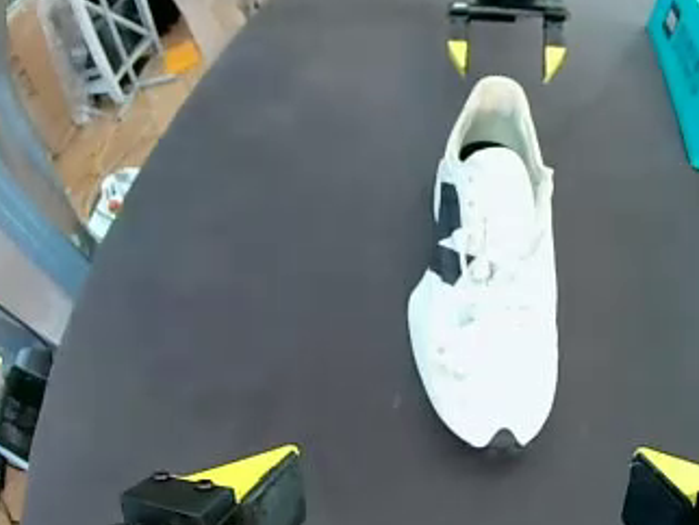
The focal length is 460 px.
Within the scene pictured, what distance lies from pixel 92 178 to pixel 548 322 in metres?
1.883

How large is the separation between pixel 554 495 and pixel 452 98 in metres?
0.431

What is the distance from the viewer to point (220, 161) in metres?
0.493

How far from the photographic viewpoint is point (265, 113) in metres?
0.525

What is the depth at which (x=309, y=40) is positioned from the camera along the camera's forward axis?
60.3 centimetres

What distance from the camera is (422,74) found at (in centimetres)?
53.1

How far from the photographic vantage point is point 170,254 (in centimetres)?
43.7

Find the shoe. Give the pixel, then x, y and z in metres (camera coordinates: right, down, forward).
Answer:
(489, 267), at (0.093, 0.003, 0.295)

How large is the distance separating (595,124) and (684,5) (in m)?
0.259

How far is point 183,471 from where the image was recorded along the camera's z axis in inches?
12.95

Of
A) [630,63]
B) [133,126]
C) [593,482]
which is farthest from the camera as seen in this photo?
[133,126]

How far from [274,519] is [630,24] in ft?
2.703

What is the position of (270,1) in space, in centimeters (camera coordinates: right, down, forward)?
(-16.3, -44.6, 69.5)

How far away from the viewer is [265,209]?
44.8cm

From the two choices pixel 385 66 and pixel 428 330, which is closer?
pixel 428 330

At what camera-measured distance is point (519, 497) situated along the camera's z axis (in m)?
0.284

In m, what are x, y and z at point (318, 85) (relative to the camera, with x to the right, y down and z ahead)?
(-0.048, -0.218, 0.542)

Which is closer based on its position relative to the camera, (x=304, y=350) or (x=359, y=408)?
(x=359, y=408)
